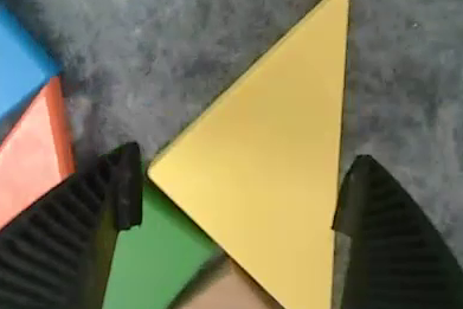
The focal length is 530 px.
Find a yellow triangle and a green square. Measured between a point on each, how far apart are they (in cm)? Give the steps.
Yellow triangle: pixel (252, 169), depth ~ 13.6 cm
Green square: pixel (164, 252), depth ~ 14.5 cm
Difference across the image ~ 3.3 cm
Depth difference = 14.5 - 13.6 = 0.9 cm
Straight-line distance = sqrt(difference across the image**2 + depth difference**2) = sqrt(3.3**2 + 0.9**2) = 3.4 cm
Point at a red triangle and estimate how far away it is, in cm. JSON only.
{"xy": [32, 160], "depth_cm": 13.6}
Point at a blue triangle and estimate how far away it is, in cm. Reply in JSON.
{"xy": [2, 65], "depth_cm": 13.5}
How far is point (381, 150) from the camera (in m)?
0.14
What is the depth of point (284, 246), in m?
0.14
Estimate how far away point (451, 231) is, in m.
0.15
